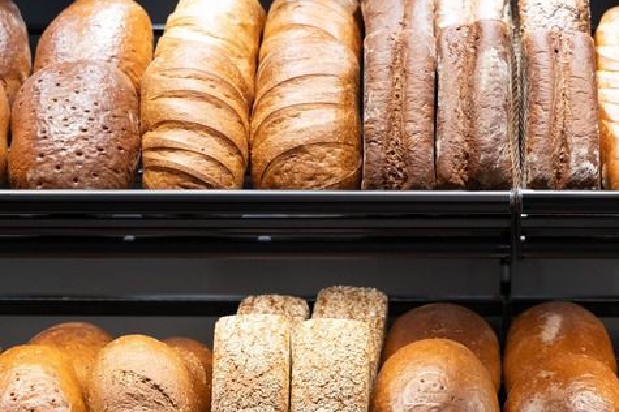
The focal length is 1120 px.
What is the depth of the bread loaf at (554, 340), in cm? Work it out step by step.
Opposite edges: (502, 359), (611, 341)
Actual span ~ 23.0 cm
Span in the image = sqrt((611 - 502)**2 + (359 - 341)**2) = 110 px
Distance from the camera = focal length * actual span / span in the image = 1120 * 23.0 / 110 = 234.2 cm
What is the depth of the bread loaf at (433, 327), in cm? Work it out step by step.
Opposite edges: (387, 334), (501, 362)
Actual span ~ 24.7 cm
Span in the image = sqrt((501 - 387)**2 + (362 - 334)**2) = 117 px
Distance from the camera = focal length * actual span / span in the image = 1120 * 24.7 / 117 = 236.4 cm
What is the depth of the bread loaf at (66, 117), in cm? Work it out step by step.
Opposite edges: (10, 128), (139, 128)
Actual span ~ 25.3 cm
Span in the image = 139 - 10 = 129 px
Distance from the camera = focal length * actual span / span in the image = 1120 * 25.3 / 129 = 219.7 cm
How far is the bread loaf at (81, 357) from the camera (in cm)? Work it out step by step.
Opposite edges: (28, 341), (87, 396)
Actual span ~ 16.9 cm
Span in the image = sqrt((87 - 28)**2 + (396 - 341)**2) = 81 px
Distance from the camera = focal length * actual span / span in the image = 1120 * 16.9 / 81 = 233.7 cm
